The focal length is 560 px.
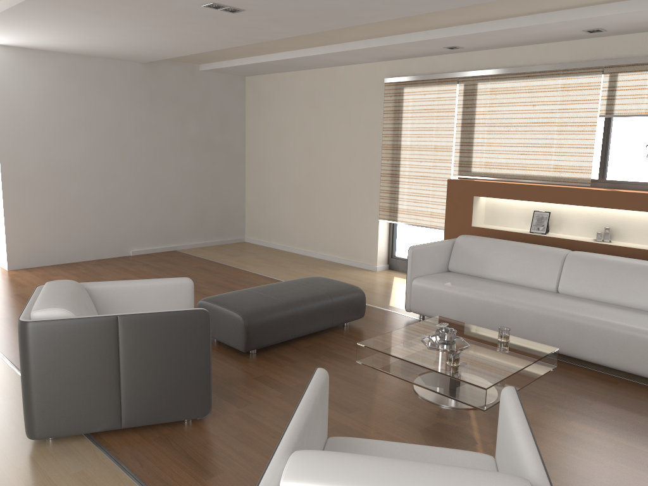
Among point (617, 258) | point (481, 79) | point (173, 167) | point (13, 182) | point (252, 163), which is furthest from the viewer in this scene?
point (252, 163)

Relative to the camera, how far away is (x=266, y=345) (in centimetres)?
409

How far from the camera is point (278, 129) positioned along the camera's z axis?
316 inches

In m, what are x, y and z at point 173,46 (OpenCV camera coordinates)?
(-1.60, -2.08, 5.94)

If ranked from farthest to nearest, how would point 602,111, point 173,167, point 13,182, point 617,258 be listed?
point 173,167 > point 13,182 > point 602,111 > point 617,258

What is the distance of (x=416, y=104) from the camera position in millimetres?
6284

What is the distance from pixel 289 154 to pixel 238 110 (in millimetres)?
1198

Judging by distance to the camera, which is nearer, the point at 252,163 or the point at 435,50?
the point at 435,50

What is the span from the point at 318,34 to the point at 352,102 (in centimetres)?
156

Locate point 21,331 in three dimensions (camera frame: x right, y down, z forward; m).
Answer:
(-1.44, 0.42, 2.67)

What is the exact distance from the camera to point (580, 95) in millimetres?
5028

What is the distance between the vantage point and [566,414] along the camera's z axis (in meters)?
3.29

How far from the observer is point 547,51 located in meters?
5.21

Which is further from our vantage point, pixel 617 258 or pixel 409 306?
pixel 409 306

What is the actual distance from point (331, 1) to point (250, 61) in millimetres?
3345

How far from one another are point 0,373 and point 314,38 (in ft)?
13.5

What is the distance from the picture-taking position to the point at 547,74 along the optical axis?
522 centimetres

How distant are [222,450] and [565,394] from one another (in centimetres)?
218

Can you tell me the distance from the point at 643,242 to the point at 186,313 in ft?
13.4

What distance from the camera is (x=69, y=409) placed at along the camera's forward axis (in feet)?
9.14

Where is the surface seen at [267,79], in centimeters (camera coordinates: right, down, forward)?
(-81, -235, 807)

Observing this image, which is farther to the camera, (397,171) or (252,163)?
(252,163)

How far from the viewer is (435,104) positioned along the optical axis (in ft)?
20.0
